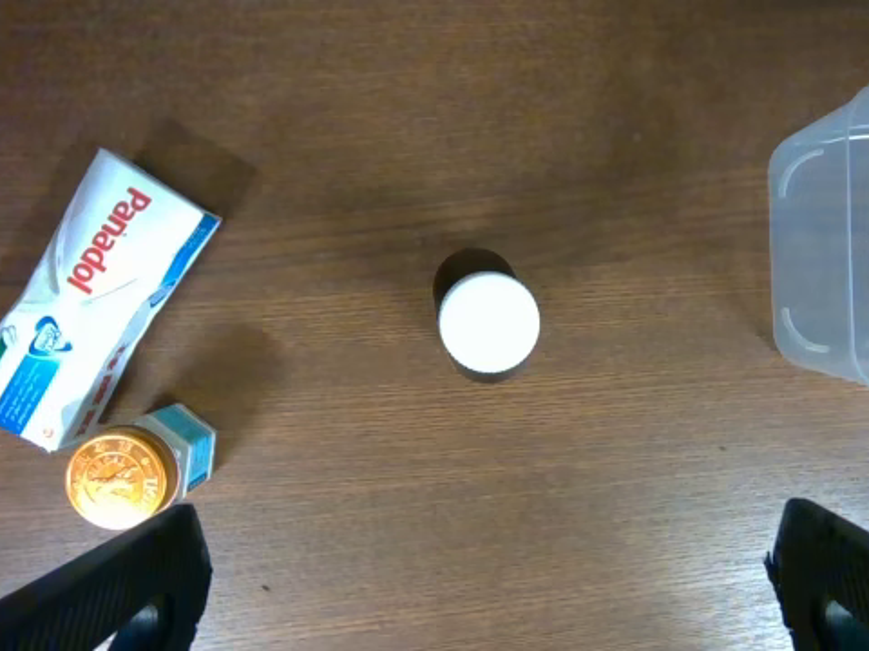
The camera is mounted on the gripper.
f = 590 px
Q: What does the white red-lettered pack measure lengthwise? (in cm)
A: 12.0 cm
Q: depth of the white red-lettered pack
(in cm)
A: 24.4 cm
